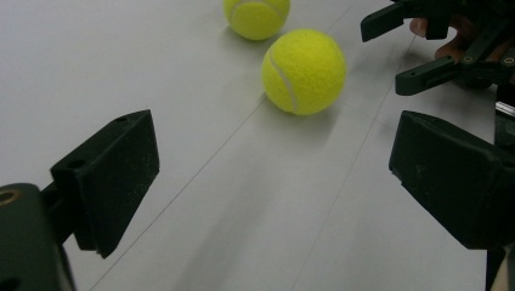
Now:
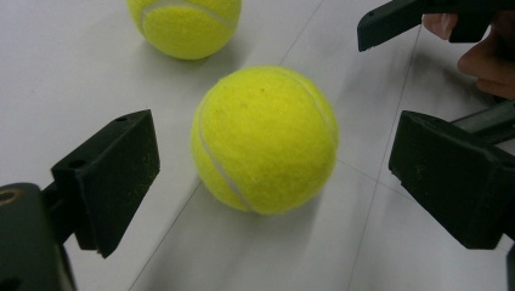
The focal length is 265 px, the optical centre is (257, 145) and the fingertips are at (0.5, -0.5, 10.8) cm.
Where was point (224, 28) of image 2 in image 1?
[279, 18]
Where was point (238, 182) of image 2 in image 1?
[290, 79]
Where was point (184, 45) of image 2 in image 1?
[255, 27]
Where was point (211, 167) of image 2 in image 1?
[276, 74]
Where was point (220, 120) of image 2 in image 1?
[284, 48]
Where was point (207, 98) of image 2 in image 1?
[274, 43]
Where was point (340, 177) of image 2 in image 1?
[348, 114]
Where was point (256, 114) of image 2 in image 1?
[303, 44]
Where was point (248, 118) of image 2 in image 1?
[299, 45]
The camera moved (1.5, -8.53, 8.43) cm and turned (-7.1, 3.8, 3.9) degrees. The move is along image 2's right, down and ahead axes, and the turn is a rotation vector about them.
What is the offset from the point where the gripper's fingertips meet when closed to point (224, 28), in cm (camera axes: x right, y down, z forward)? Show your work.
Match in image 1: (279, 18)
Lens distortion: small
With the camera's turn undone = (279, 18) rotated by (7.1, -3.8, -3.9) degrees = (252, -25)
Disparity in y = -25 - 28 = -53 px
Pixels from centre = -25 - 145 = -170 px
Depth = (focal length * move down - pixels from centre * move ahead) / disparity = (265 * (-8.53) - (-170) * 8.43) / (-53) = (-2260.45 - (-1433.1)) / (-53) = -827.35 / (-53) = 15.6 cm
Right of the camera = (x - centre x) * depth / focal length = (224 - 257) * 15.6 / 265 = -1.9 cm
Down from the camera = (y - centre y) * depth / focal length = (28 - 145) * 15.6 / 265 = -6.9 cm
Offset = (right, down, depth) - fingertips = (-1.9, -6.9, 15.6) - (0.5, -0.5, 10.8) = (-2.4, -6.4, 4.8) cm
Between the fingers? no
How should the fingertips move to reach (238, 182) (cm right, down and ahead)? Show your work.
Match in image 1: (290, 79)
Lens distortion: small
With the camera's turn undone = (290, 79) rotated by (7.1, -3.8, -3.9) degrees = (267, 42)
Disparity in y = 42 - 182 = -140 px
Pixels from centre = 42 - 145 = -103 px
Depth = (focal length * move down - pixels from centre * move ahead) / disparity = (265 * (-8.53) - (-103) * 8.43) / (-140) = (-2260.45 - (-868.29)) / (-140) = -1392.16 / (-140) = 9.9 cm
Right of the camera = (x - centre x) * depth / focal length = (238 - 257) * 9.9 / 265 = -0.7 cm
Down from the camera = (y - centre y) * depth / focal length = (182 - 145) * 9.9 / 265 = 1.4 cm
Offset = (right, down, depth) - fingertips = (-0.7, 1.4, 9.9) - (0.5, -0.5, 10.8) = (-1.2, 1.9, -0.9) cm
Between the fingers? maybe
